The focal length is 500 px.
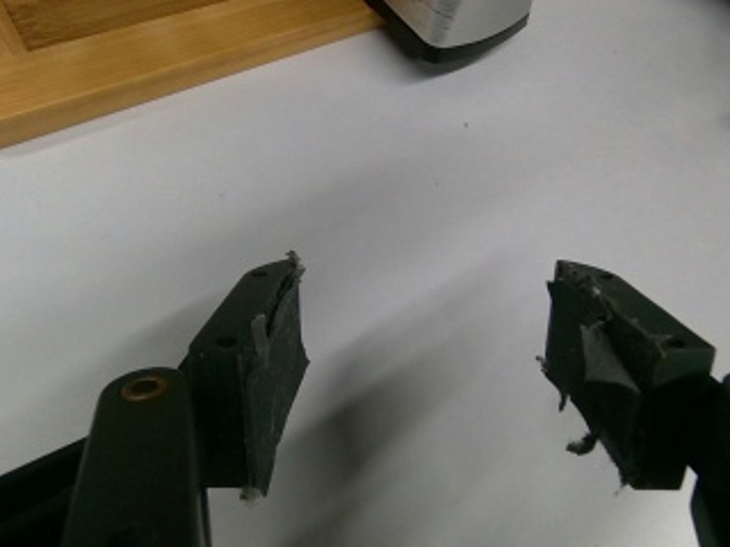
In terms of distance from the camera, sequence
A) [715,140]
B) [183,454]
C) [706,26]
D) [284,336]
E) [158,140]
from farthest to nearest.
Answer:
[706,26] → [715,140] → [158,140] → [284,336] → [183,454]

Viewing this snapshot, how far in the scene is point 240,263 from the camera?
0.455 feet

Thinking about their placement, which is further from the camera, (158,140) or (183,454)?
(158,140)

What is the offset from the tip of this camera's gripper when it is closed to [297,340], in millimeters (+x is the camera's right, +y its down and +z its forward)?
(-28, 6, -15)

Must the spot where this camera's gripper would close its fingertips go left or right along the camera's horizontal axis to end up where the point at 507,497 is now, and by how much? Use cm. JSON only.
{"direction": "right", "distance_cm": 2.2}

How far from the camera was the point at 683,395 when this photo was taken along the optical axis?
2.72 inches

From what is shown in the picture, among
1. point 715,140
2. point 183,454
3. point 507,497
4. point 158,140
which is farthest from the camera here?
point 715,140

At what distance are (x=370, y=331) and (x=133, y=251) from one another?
6.7 cm

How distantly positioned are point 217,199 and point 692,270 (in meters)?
0.157

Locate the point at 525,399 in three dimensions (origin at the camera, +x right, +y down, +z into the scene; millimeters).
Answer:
(45, 35, 136)

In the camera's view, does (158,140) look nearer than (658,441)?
No

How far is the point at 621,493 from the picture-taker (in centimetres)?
13.0

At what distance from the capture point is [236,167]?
0.493ft

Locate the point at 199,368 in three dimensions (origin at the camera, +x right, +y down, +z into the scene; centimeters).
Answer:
(-2.3, 1.3, 7.1)

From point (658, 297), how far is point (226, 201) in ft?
0.456

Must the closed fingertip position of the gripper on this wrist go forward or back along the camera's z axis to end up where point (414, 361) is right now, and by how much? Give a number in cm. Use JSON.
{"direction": "forward", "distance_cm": 2.3}

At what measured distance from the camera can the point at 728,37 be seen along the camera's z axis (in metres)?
0.218

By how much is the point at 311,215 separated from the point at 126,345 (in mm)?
60

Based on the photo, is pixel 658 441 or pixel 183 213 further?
pixel 183 213

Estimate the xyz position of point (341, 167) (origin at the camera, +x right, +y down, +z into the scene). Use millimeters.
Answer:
(-7, -33, 156)

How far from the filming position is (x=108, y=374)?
0.122 metres

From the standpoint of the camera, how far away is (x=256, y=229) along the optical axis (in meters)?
0.143

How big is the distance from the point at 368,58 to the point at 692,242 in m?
0.132

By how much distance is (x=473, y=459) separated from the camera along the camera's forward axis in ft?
0.419

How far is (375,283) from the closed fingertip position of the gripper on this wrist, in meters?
0.032

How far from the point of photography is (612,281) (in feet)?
0.289

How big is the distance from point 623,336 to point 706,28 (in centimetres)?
21.9
